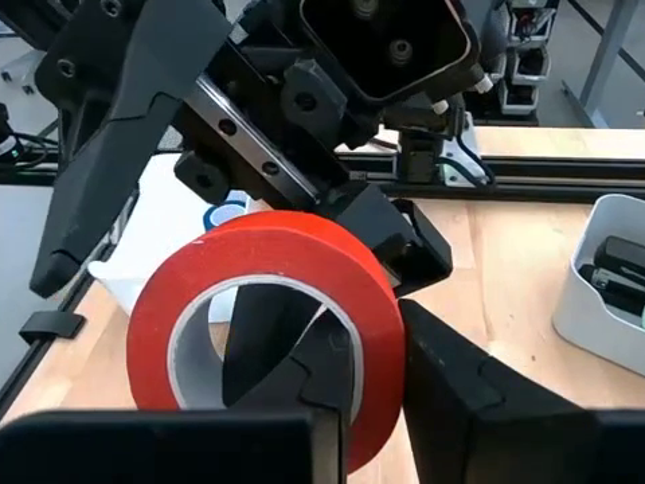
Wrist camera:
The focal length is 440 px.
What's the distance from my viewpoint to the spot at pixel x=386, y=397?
8.9 centimeters.
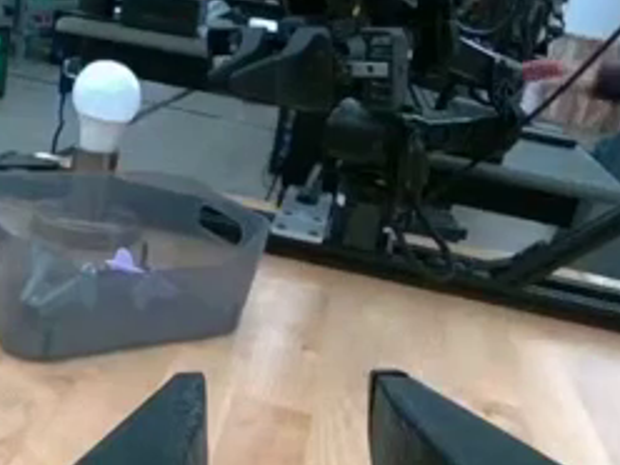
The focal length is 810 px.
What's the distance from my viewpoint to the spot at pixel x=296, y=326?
60.4 centimeters.
